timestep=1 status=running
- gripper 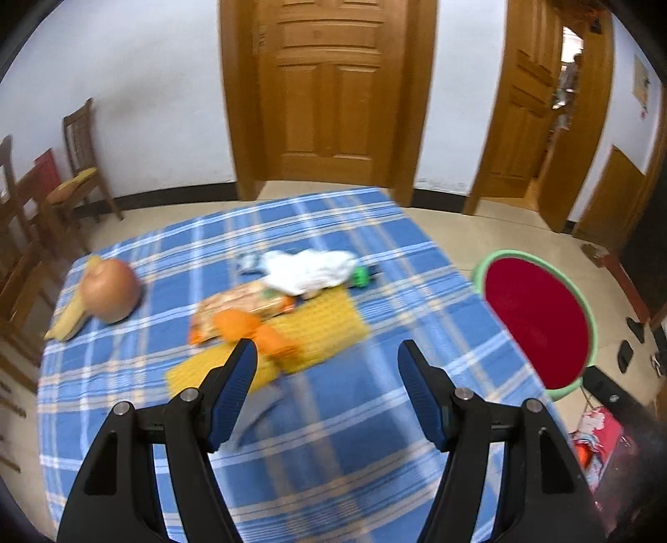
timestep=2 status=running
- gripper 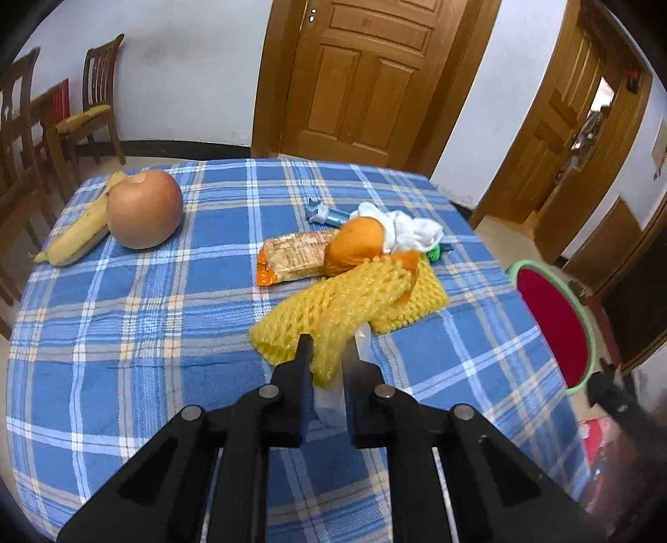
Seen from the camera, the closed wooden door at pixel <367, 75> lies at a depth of 104.5 cm.
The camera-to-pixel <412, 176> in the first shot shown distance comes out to 123.3 cm.
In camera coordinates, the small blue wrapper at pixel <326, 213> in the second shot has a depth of 24.4 cm.
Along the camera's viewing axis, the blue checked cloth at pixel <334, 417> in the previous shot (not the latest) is 17.3 cm out.
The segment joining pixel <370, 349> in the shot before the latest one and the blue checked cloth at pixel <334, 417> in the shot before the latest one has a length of 6.7 cm.
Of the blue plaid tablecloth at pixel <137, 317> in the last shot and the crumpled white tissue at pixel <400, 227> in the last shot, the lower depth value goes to the blue plaid tablecloth.
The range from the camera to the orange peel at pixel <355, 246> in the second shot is 16.6 cm.
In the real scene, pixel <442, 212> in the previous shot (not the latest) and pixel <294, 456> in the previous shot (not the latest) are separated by 148.0 cm, point to point.
